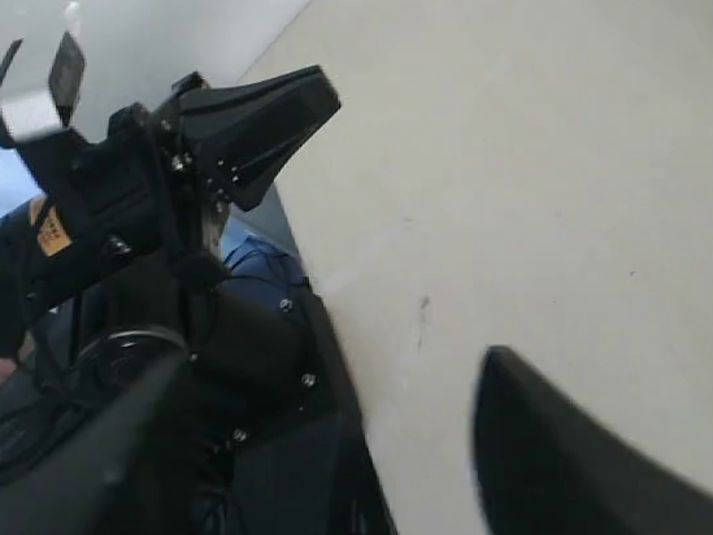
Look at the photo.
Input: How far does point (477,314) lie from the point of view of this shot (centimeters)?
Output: ~42.2 cm
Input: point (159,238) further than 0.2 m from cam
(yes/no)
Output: yes
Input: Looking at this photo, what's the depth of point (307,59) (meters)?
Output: ~0.729 m
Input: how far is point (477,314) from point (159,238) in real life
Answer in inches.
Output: ~8.3 in
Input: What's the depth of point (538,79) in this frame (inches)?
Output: ~18.9 in
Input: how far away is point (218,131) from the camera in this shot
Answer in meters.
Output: ~0.293 m
